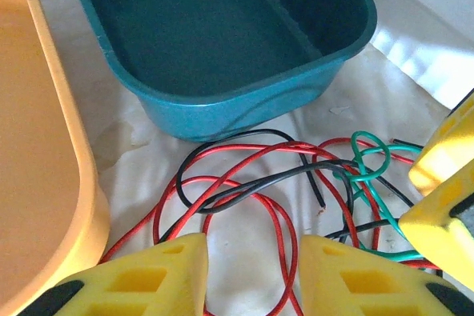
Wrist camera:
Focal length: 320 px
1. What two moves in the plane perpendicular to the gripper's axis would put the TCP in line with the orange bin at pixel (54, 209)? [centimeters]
Left by 11.5 centimeters; down by 4.6 centimeters
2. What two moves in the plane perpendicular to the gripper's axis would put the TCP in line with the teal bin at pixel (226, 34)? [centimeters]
Left by 2.2 centimeters; up by 3.3 centimeters
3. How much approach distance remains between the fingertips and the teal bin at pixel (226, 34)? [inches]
7.7 inches
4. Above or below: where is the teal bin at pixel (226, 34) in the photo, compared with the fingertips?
Above
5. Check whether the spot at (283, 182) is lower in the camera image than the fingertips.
No
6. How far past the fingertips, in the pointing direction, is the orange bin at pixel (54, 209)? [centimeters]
7.3 centimeters
